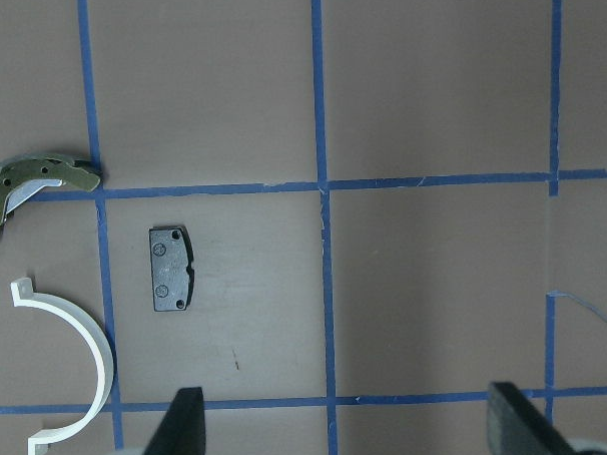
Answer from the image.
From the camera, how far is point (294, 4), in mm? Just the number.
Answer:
473
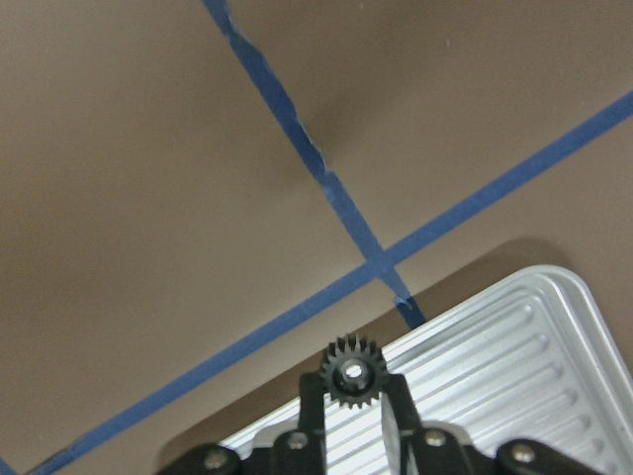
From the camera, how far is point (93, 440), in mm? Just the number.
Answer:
253
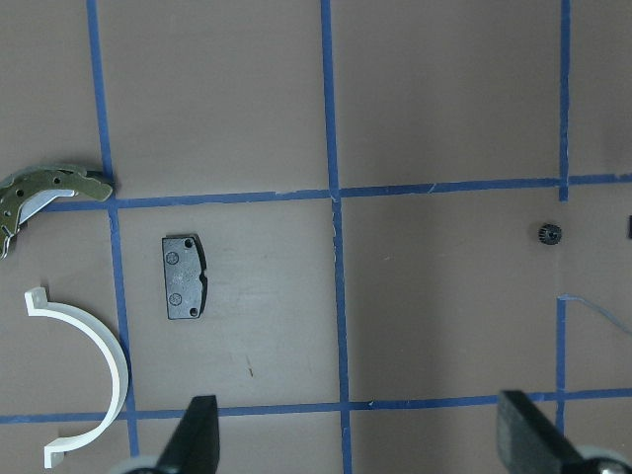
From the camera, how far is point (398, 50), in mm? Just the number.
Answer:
471
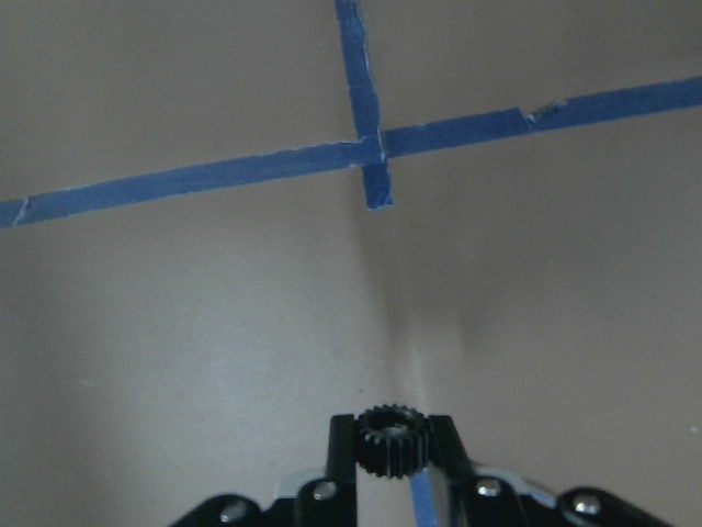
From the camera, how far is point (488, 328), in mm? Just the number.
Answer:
196
